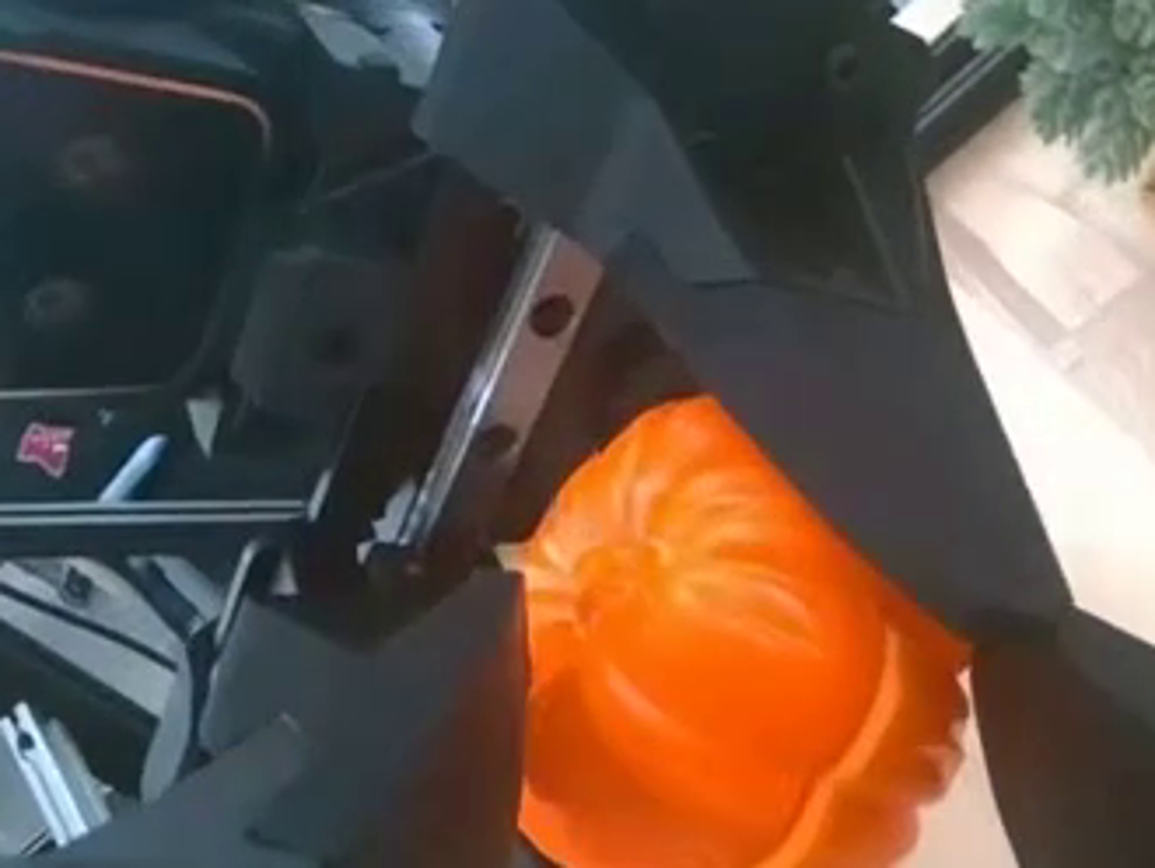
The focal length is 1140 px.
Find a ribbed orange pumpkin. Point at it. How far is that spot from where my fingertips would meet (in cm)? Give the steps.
Where the fingertips would meet: pixel (772, 630), depth: about 10.9 cm
Ribbed orange pumpkin: pixel (747, 708), depth: about 10.2 cm
Forward = object depth - fingertip depth = 10.2 - 10.9 = -0.7 cm
Right of the fingertips: about -0.3 cm
Down from the fingertips: about 0.6 cm
Distance = sqrt(forward^2 + right^2 + down^2) = sqrt((-0.7)^2 + (-0.3)^2 + 0.6^2) = 1.0 cm
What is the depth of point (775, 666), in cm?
10.1
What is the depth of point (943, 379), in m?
0.108
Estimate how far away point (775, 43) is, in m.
0.126
